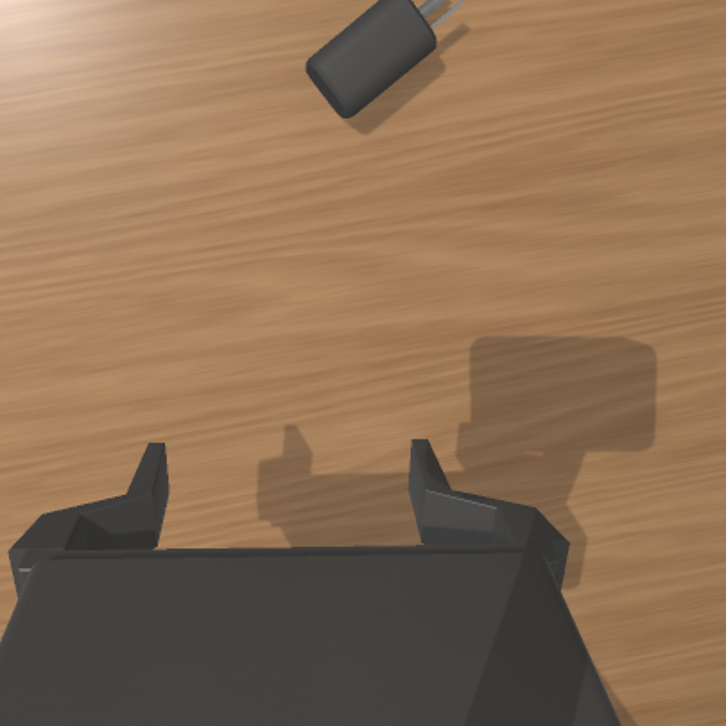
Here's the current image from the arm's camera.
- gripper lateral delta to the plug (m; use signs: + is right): +0.03
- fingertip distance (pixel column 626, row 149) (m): 0.21
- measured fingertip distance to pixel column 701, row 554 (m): 0.25
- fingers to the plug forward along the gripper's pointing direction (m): 0.11
